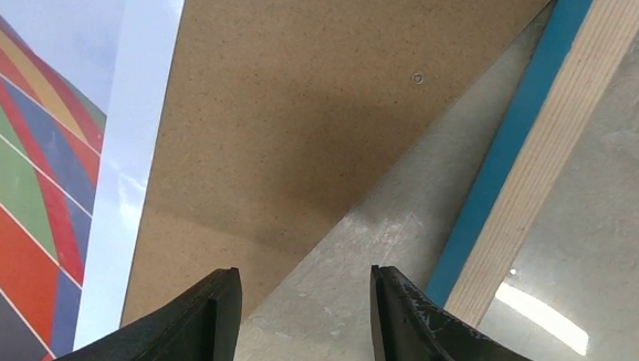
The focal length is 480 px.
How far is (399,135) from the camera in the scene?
0.152 m

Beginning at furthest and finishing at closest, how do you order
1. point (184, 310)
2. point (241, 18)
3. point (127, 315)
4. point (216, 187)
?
point (127, 315) → point (216, 187) → point (241, 18) → point (184, 310)

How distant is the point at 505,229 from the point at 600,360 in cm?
9.3

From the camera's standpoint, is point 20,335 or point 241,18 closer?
point 241,18

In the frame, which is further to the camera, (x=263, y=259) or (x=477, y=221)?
(x=263, y=259)

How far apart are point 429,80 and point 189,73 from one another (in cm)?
7.4

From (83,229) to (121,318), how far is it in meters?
0.040

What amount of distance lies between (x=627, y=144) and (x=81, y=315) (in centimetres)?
20.7

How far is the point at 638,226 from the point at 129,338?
6.57 inches

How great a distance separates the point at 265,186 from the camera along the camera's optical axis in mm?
161

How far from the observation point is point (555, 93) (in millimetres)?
126

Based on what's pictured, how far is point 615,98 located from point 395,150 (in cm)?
7.1

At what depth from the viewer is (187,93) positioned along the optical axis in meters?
0.151

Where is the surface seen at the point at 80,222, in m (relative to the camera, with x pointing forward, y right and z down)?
(0.170, -0.085, 0.015)

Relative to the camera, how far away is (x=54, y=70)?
0.150 metres

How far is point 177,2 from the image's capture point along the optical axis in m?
0.141

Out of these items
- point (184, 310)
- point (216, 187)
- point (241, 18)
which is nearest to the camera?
point (184, 310)

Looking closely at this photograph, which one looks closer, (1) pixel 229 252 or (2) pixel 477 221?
(2) pixel 477 221

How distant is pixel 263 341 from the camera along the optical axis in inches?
7.44

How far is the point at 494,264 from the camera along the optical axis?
14.7 centimetres

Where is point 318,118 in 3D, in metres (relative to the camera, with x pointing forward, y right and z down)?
(0.152, 0.000, -0.020)

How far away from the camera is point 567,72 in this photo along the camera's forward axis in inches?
4.88

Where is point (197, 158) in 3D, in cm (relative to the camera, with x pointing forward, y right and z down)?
(15.9, -4.0, -0.7)
